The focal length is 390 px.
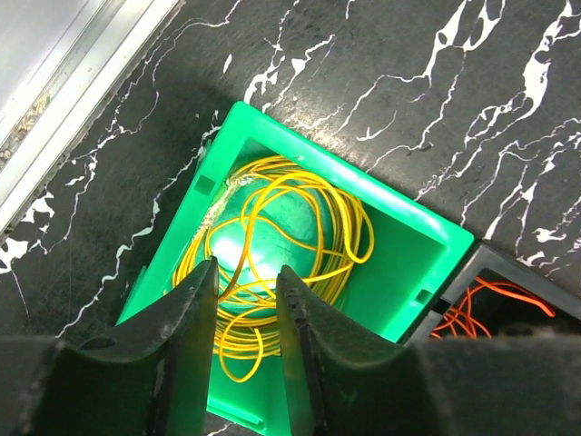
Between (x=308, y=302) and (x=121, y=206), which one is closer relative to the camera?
(x=308, y=302)

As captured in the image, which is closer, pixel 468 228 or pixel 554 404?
pixel 554 404

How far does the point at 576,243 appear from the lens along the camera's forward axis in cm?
28.6

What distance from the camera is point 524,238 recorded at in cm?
27.8

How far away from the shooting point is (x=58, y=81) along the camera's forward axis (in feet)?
0.716

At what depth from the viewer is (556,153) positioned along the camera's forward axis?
0.859 feet

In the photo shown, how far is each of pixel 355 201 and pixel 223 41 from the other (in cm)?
11.4

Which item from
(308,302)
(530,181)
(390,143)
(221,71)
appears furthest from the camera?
(530,181)

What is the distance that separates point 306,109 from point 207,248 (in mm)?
101

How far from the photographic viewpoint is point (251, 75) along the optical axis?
0.218 m

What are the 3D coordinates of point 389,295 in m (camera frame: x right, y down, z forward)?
(0.049, 0.038, 0.199)

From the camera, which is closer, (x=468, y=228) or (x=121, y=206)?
(x=121, y=206)

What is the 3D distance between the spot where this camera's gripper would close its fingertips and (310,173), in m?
0.085

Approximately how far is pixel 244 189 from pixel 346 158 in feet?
0.211

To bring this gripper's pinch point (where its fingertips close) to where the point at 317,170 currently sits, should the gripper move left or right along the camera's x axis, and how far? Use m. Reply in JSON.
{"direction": "right", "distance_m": 0.028}

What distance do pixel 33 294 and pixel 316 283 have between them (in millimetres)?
184

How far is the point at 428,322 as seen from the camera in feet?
0.621

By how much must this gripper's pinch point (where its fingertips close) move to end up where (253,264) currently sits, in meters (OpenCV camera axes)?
(-0.006, 0.010, 0.095)

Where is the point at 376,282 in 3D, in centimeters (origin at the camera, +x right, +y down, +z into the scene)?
(4.5, 3.4, 21.3)

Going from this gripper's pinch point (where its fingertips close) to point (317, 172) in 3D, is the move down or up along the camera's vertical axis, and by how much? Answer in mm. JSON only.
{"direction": "up", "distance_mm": 38}

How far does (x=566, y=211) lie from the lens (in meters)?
0.277

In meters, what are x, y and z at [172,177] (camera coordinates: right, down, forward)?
(-0.071, -0.024, 0.228)

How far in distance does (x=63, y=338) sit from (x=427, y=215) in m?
0.240

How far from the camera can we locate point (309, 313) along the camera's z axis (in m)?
0.093

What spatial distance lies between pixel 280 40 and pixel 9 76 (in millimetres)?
149

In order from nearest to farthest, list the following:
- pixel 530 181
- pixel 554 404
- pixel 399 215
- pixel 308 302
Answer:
pixel 554 404, pixel 308 302, pixel 399 215, pixel 530 181

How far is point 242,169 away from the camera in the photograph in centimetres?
21.7
